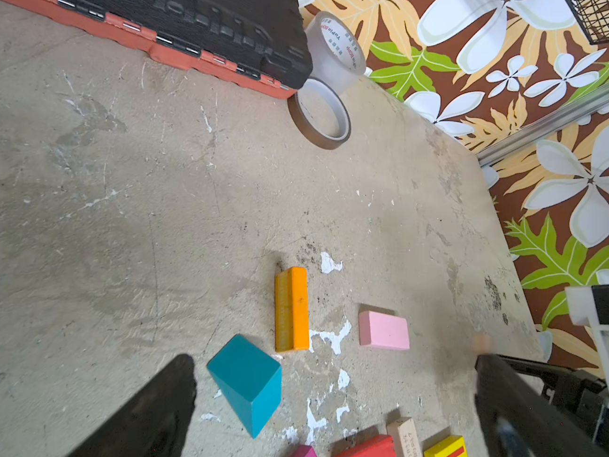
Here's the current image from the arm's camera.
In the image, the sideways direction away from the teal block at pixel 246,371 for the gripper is right.
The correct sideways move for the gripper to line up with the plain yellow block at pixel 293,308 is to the left.
